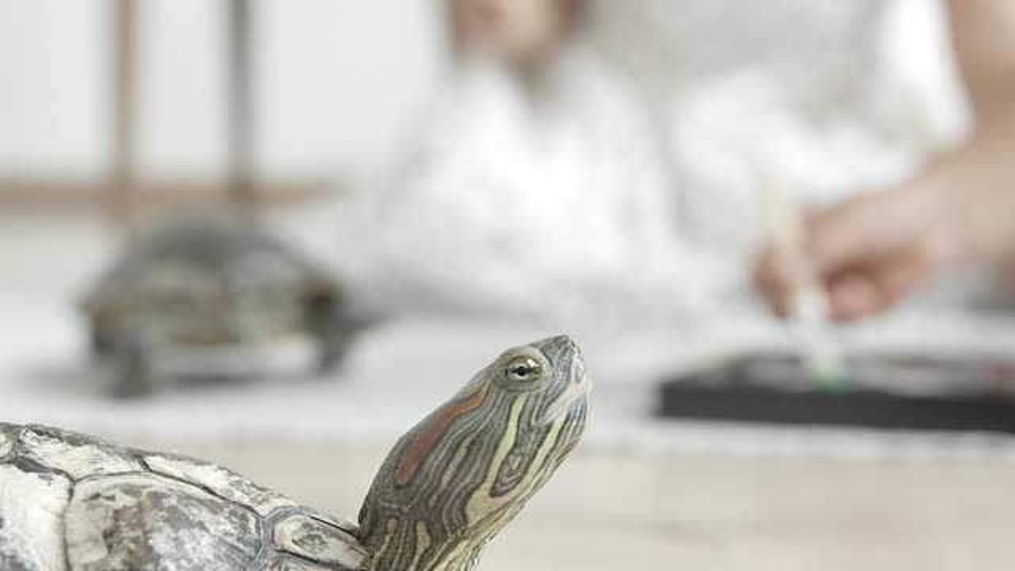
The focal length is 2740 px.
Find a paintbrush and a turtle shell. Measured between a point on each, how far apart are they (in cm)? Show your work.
Paintbrush: pixel (806, 297), depth ≈ 167.2 cm
Turtle shell: pixel (208, 279), depth ≈ 164.9 cm
Difference across the image ≈ 36.2 cm
Depth difference = 167.2 - 164.9 = 2.3 cm
Distance = √(difference across the image² + depth difference²) = √(36.2² + 2.3²) = 36.3 cm
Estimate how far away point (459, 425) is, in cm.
98.0
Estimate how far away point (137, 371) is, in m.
1.62
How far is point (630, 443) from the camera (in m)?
1.50
